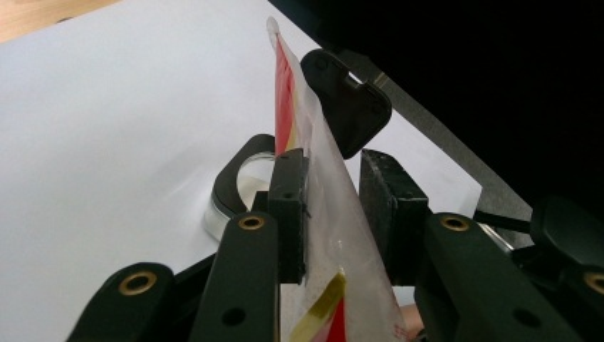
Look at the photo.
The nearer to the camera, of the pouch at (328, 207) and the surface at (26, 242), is the pouch at (328, 207).
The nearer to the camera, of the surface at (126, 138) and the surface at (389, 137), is the surface at (126, 138).
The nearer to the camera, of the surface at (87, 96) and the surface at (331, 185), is the surface at (331, 185).
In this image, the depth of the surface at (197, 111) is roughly 32.8 cm.
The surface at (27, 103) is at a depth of 26.8 cm.
